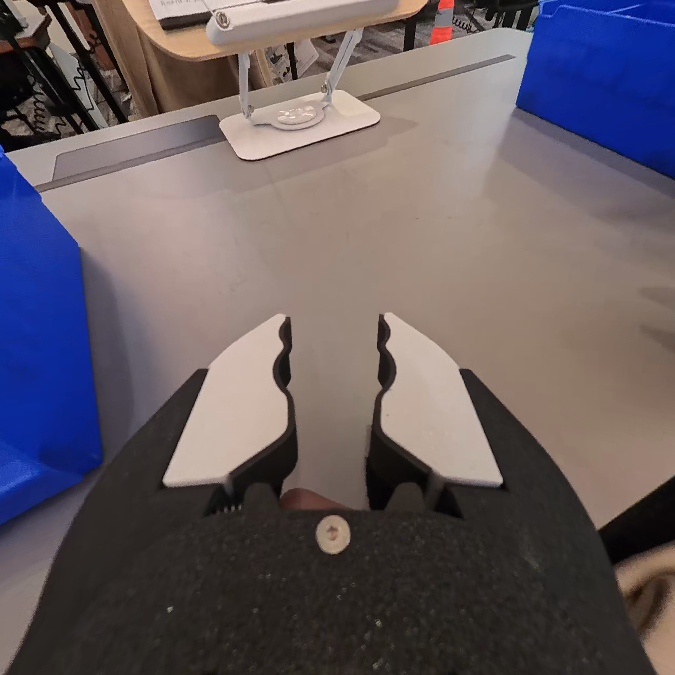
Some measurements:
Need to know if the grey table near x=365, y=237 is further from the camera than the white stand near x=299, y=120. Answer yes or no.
No
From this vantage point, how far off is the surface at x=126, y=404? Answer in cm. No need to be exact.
20 centimeters
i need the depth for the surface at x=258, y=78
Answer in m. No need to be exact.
1.37 meters
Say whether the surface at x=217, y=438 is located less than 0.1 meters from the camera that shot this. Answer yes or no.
Yes
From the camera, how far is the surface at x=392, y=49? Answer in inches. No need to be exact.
118 inches
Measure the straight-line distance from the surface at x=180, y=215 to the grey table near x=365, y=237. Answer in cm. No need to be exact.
22 centimeters
